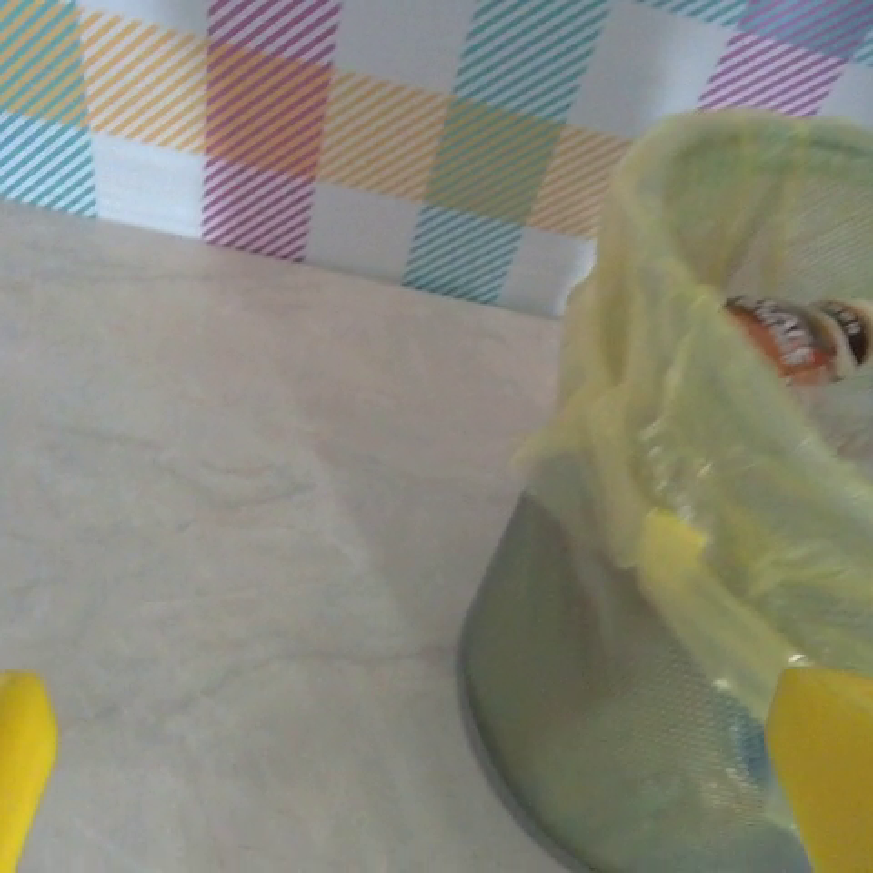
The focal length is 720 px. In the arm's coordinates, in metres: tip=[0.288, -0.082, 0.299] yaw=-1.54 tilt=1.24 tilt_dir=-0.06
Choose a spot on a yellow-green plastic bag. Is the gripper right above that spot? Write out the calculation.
Yellow-green plastic bag: at (679, 459)
Going straight down, the gripper lands: below the image
Gap right in the image: about 0.067 m
Gap up in the image: about 0.071 m
Image right, in the arm's axes = (cos(yaw), sin(yaw)) = (cos(-1.54), sin(-1.54)) = (0.031, -1.000)
Image up, in the arm's axes = (-sin(yaw), cos(yaw)) = (1.000, 0.031)
Move = gap right * image right + gap up * image up = 0.067 * (0.031, -1.000) + 0.071 * (1.000, 0.031) = (0.073, -0.065) m
Target = tip + move = (0.288, -0.082) + (0.073, -0.065) = (0.361, -0.147) m
Distance to move = sqrt(0.073^2 + (-0.065)^2) = 0.098 m
Lined up (within 0.02 m)? 0.098 >= 0.02, so no
